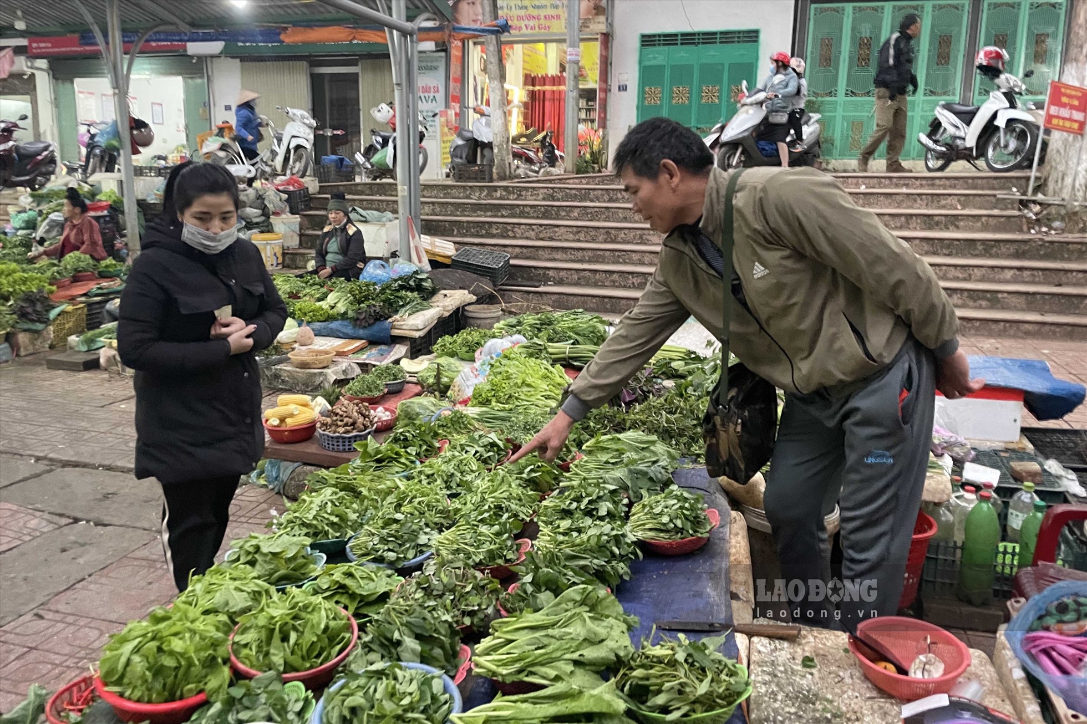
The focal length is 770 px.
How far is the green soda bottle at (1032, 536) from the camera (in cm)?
360.9
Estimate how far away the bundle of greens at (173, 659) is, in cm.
183.3
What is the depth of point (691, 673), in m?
1.852
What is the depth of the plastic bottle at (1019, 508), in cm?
366.0
